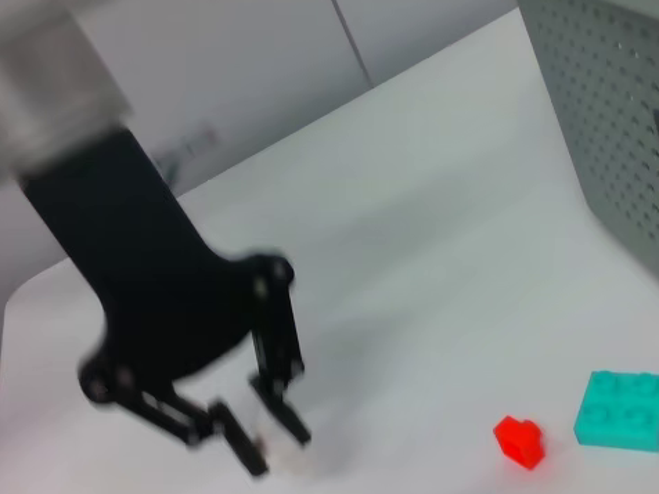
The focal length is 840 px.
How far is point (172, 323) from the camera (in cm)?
30.7
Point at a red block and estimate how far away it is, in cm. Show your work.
Location: (518, 436)
Endpoints: (502, 421), (540, 459)
Span in pixels = √((540 − 502)² + (459 − 421)²) = 54 px
Real span ≈ 2.1 cm
Distance = focal length × real span / span in pixels = 840 × 2.1 / 54 = 32.7 cm
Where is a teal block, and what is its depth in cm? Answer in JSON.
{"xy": [626, 406], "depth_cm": 32.9}
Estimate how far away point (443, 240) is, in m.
0.484
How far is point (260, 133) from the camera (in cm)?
70.5
